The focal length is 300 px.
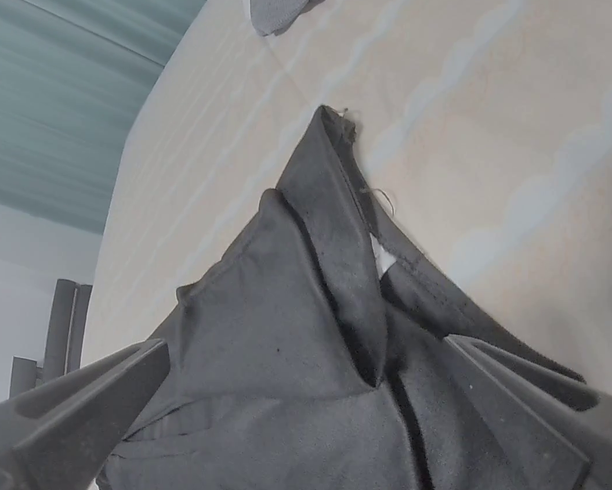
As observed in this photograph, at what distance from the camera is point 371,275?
0.123 meters

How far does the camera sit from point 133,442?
29.5cm

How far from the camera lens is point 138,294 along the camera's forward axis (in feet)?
1.390

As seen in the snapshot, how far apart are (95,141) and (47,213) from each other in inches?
35.29

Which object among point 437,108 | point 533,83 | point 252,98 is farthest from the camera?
point 252,98

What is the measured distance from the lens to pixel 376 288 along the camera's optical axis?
121 mm

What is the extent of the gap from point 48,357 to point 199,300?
7.436 feet

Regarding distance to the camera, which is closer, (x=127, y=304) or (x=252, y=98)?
(x=252, y=98)

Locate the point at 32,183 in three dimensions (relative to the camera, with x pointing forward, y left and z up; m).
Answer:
(1.626, 1.936, 0.362)

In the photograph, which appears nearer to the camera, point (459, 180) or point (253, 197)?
point (459, 180)

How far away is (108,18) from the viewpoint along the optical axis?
100.9cm

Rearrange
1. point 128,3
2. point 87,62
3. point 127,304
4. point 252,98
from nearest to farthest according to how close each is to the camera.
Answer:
1. point 252,98
2. point 127,304
3. point 128,3
4. point 87,62

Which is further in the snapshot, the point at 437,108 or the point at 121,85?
the point at 121,85

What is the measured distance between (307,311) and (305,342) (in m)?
0.014

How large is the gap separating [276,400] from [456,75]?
18.7cm

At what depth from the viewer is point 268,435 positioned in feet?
0.480

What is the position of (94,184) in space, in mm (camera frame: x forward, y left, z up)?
(1817, 1494, 383)

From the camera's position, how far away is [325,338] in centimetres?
12.7

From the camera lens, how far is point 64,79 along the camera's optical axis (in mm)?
1172

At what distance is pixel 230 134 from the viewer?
0.301m

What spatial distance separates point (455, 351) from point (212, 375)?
155 millimetres

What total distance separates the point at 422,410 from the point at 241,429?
0.109 m

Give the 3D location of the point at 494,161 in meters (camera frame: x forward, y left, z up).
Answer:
(0.107, -0.077, 0.031)
